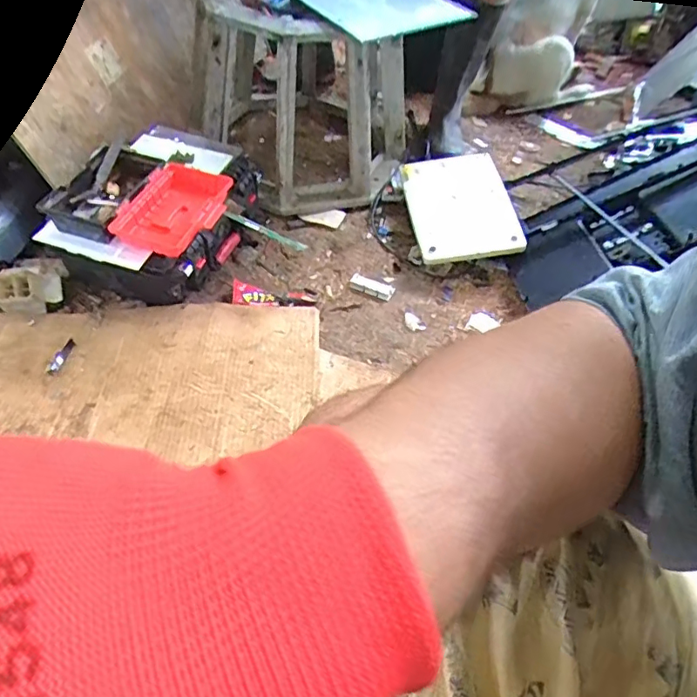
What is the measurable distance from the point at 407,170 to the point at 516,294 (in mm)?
364

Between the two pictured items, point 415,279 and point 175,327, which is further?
point 415,279

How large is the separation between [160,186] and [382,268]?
437 millimetres

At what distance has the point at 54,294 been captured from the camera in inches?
40.23

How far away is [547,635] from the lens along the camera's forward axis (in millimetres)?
273

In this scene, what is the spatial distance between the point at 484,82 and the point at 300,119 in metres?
0.453

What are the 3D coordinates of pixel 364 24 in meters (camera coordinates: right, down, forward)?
(0.035, -0.705, 1.212)

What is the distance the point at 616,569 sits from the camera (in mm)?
292

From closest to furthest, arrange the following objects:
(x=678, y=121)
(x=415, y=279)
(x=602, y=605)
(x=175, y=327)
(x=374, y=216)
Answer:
(x=602, y=605)
(x=175, y=327)
(x=415, y=279)
(x=374, y=216)
(x=678, y=121)

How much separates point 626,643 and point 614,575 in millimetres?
31

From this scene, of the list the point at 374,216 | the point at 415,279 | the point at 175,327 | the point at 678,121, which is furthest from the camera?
the point at 678,121

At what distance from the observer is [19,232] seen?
1.027 m

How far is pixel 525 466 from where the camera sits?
7.00 inches

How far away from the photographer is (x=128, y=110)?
1.169 meters

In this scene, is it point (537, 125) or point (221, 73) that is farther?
point (537, 125)

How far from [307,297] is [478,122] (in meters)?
0.693

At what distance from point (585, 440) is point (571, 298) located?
0.284 feet

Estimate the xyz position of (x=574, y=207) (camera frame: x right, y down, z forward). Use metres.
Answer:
(0.435, -0.271, 1.073)

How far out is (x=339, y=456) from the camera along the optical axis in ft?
0.439

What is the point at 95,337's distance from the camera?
0.959 m

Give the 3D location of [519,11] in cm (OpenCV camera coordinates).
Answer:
(35.6, -70.0, 115.7)

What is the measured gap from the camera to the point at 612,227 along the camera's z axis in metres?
1.045

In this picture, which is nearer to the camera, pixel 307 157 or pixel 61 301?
pixel 61 301
